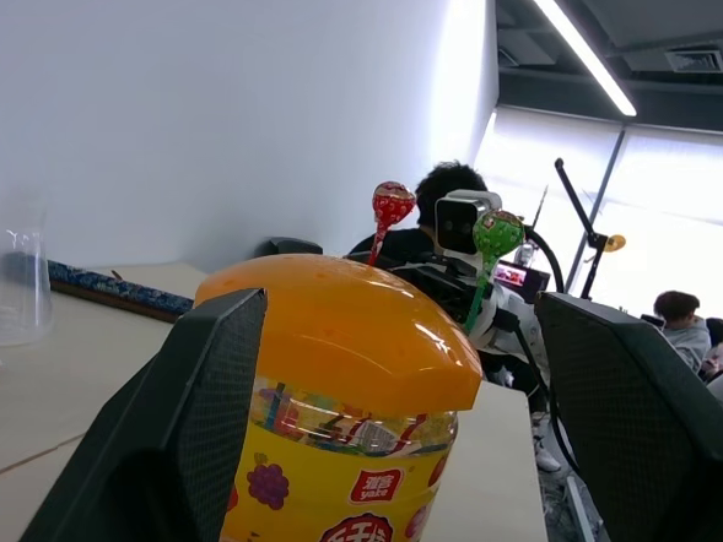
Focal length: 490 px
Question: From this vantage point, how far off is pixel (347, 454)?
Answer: Somewhere near 18.7 centimeters.

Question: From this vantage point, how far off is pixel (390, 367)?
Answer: Somewhere near 18.4 centimeters.

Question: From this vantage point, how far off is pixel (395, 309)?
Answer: Somewhere near 20.7 centimeters.

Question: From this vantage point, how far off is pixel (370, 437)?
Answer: Somewhere near 18.8 centimeters.

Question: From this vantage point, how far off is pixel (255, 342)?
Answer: Somewhere near 9.8 centimeters.

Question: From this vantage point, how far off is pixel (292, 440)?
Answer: Somewhere near 18.8 centimeters.

